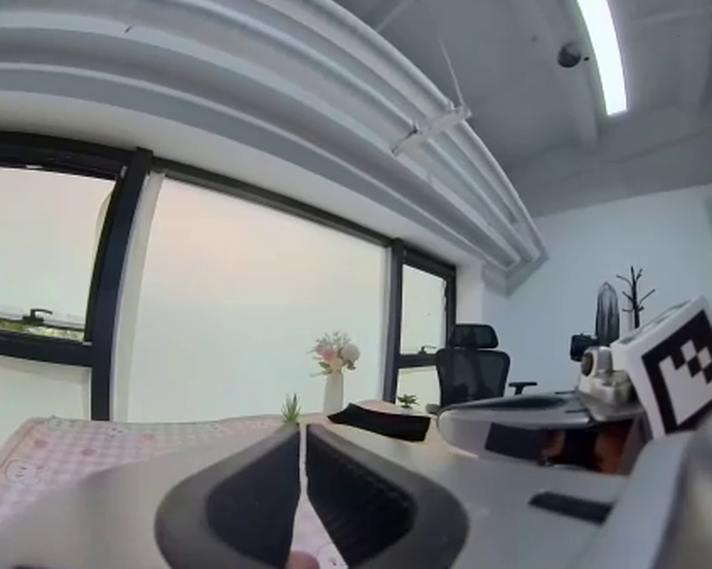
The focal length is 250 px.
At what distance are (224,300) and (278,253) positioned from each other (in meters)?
0.399

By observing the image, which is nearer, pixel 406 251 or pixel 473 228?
pixel 406 251

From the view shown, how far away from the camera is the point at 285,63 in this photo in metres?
0.742

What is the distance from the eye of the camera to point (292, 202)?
1.357 metres

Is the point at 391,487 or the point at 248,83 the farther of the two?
the point at 248,83

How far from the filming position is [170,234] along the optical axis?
3.161 feet

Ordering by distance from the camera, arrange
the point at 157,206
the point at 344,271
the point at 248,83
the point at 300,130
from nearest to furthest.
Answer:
the point at 248,83
the point at 157,206
the point at 300,130
the point at 344,271

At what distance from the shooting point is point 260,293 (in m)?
1.242

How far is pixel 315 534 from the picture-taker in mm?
287

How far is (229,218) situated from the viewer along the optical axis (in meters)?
1.170

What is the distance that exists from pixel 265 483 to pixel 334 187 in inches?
51.72

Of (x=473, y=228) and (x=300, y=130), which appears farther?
(x=473, y=228)

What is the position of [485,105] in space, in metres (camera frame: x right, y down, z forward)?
(1.375, -1.799, 2.255)

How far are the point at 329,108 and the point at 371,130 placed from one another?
0.733 ft

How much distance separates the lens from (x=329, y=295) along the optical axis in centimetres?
154.8

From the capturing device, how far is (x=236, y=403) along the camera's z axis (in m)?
1.080

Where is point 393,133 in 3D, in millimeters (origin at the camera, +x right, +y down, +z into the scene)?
(199, -726, 1159)

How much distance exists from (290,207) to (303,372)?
3.079 feet

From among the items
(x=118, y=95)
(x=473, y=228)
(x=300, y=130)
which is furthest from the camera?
(x=473, y=228)

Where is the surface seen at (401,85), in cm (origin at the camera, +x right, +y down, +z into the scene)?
(20.7, -77.8, 87.7)

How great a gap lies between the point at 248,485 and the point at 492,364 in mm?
1987

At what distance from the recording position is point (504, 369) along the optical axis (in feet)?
5.481

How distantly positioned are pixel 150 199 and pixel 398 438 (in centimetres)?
140.0
